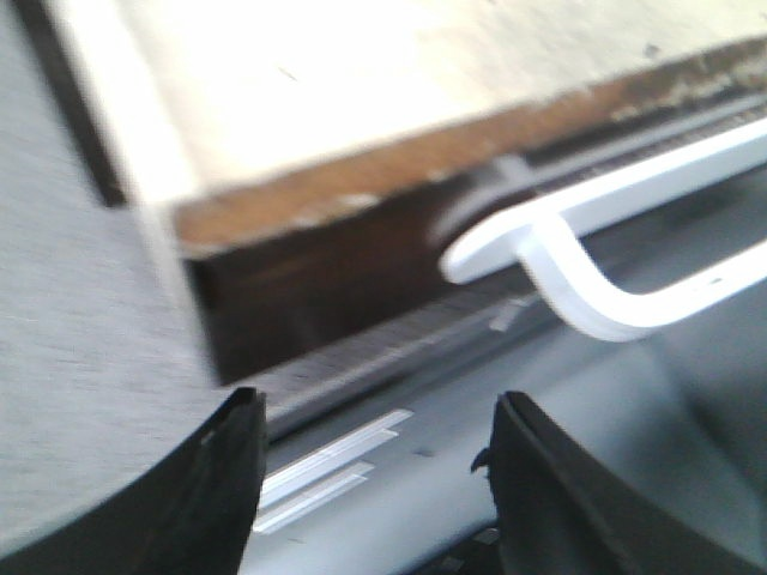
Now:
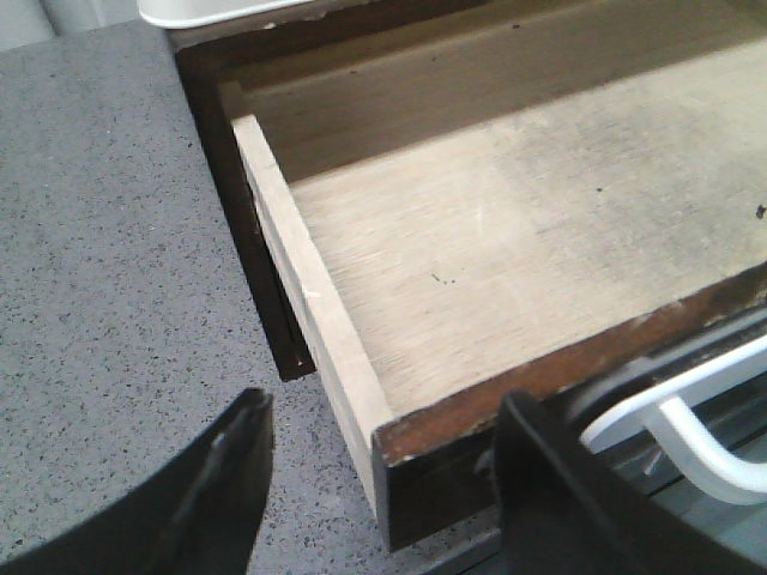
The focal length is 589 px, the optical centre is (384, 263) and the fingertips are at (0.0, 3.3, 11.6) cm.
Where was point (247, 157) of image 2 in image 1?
out of view
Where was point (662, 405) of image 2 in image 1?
[539, 228]
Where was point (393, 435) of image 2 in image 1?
[191, 216]
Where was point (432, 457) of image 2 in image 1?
[257, 253]
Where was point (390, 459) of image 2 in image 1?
[184, 250]
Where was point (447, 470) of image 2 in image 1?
[283, 280]
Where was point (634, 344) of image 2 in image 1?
[531, 131]
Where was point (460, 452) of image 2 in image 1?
[296, 252]
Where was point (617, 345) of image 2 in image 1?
[509, 130]
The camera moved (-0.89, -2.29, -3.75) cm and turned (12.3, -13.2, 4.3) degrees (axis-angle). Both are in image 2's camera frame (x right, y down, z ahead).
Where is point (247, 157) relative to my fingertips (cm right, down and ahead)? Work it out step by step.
Match in image 1: out of view, so can't triangulate
Depth ~ 20.9 cm
Right of the camera = (x - centre x) * depth / focal length = (247 - 384) * 20.9 / 589 = -4.9 cm
Down from the camera = (y - centre y) * depth / focal length = (157 - 263) * 20.9 / 589 = -3.8 cm
Offset = (right, down, depth) - fingertips = (-4.9, -3.8, 20.9) - (0.0, 3.3, 11.6) = (-4.9, -7.1, 9.3) cm
Is that point where the fingertips would close? no
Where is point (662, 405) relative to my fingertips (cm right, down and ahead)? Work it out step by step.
Match in image 1: (539, 228)
Lens distortion: small
Corrected for the turn = (539, 228) rotated by (-12.3, 13.2, -4.3) degrees = (700, 340)
Parallax in y = 340 - 405 = -65 px
Pixels from centre = 340 - 263 = 77 px
Depth = (focal length * move down - pixels from centre * move ahead) / parallax = (589 * (-2.29) - 77 * (-3.75)) / (-65) = (-1348.81 - (-288.75)) / (-65) = -1060.06 / (-65) = 16.3 cm
Right of the camera = (x - centre x) * depth / focal length = (662 - 384) * 16.3 / 589 = 7.7 cm
Down from the camera = (y - centre y) * depth / focal length = (405 - 263) * 16.3 / 589 = 3.9 cm
Offset = (right, down, depth) - fingertips = (7.7, 3.9, 16.3) - (0.0, 3.3, 11.6) = (7.7, 0.6, 4.7) cm
Is that point where the fingertips would close? no
